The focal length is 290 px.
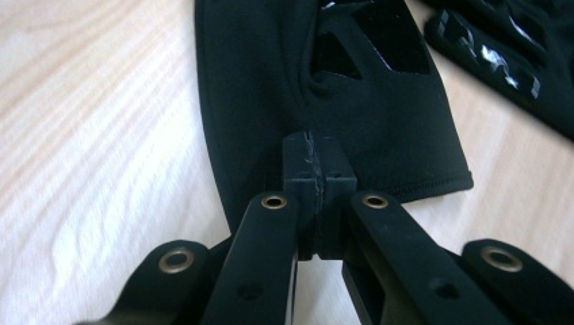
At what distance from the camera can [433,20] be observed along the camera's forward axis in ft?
0.452

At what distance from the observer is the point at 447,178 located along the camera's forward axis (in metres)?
0.104

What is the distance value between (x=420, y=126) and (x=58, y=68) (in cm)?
14.5

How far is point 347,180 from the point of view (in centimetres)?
8.0

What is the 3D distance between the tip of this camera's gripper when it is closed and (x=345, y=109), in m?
0.025

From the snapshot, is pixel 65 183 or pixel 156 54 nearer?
pixel 65 183

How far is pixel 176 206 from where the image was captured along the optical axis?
0.344 feet

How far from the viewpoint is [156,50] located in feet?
0.415

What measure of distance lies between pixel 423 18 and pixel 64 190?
0.180 metres

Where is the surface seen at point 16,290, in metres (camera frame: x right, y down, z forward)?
(-0.084, 0.039, 0.090)

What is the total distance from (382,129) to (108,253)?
0.105m

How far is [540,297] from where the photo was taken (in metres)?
0.050

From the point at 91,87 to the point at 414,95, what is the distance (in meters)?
0.130

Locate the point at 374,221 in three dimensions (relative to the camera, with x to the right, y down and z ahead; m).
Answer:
(0.020, 0.014, 0.068)

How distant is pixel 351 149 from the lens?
0.352 feet

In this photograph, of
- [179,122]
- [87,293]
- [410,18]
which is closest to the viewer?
[87,293]

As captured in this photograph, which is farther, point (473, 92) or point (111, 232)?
point (473, 92)

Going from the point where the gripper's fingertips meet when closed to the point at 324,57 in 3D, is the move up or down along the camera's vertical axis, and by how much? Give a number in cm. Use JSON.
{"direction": "up", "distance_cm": 3.9}

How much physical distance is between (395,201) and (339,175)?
16 mm

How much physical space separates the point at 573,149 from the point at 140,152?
7.47 inches

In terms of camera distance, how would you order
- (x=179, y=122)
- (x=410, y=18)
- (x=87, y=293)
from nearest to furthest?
(x=87, y=293) → (x=179, y=122) → (x=410, y=18)

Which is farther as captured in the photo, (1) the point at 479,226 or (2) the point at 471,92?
(2) the point at 471,92

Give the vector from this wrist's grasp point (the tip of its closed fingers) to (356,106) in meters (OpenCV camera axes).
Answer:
(0.022, -0.017, 0.007)

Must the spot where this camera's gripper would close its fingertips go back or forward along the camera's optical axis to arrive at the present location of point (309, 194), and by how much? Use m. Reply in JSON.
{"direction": "back", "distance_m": 0.026}

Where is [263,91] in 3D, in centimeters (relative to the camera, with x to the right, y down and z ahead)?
(-0.9, -2.6, 10.9)

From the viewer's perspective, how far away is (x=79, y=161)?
0.106 meters

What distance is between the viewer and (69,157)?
0.106 metres
